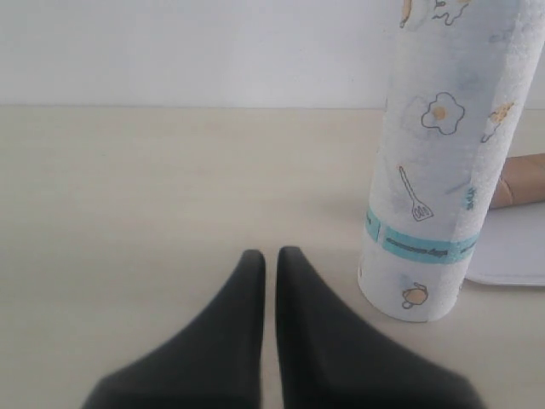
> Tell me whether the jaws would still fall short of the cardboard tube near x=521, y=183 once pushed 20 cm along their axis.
yes
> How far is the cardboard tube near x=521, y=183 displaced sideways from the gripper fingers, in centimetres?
For the cardboard tube near x=521, y=183: 25.5 cm right.
